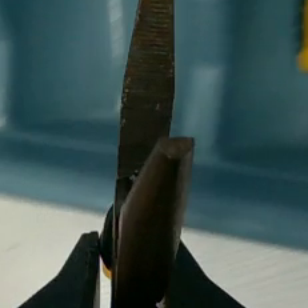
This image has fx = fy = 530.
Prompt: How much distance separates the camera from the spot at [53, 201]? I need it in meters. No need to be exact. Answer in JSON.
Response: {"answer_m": 0.26}

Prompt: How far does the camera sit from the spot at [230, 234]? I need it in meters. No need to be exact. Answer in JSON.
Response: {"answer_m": 0.24}

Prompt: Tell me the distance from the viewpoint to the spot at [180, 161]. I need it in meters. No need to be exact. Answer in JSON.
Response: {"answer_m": 0.09}

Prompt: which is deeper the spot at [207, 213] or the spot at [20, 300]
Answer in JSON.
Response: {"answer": "spot at [20, 300]"}

